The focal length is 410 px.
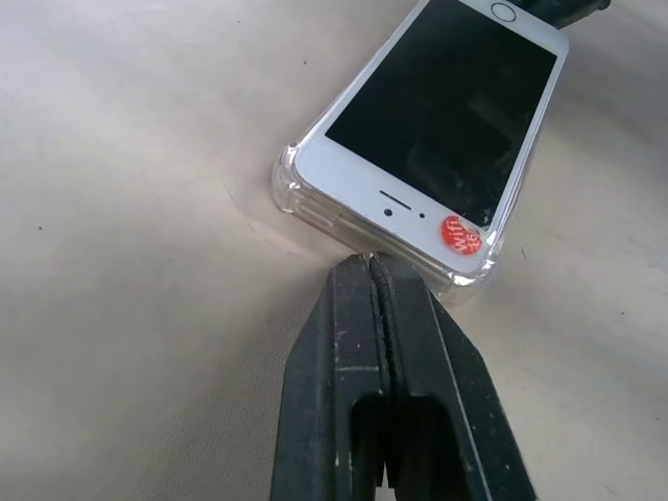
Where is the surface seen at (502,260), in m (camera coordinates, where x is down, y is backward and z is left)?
(0.002, -0.113, -0.046)

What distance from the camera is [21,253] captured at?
8.8 cm

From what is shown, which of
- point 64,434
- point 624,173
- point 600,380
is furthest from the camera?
point 624,173

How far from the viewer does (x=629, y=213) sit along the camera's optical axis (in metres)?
0.131

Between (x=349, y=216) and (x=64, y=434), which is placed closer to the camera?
(x=64, y=434)

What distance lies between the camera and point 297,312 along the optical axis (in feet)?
0.308

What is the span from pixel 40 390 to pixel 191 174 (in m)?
0.057

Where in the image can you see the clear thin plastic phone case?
(284, 186)

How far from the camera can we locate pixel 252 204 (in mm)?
105

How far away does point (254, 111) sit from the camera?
117 mm

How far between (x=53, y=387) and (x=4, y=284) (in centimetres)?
2.5

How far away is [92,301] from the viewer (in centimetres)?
8.6

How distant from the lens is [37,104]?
0.344 ft

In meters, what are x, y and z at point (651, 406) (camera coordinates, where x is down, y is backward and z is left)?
(0.038, -0.099, -0.078)

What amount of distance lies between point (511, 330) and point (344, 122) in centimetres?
7.0

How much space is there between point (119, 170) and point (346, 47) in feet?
0.279

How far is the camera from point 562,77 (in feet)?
0.536

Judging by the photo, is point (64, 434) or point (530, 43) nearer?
point (64, 434)
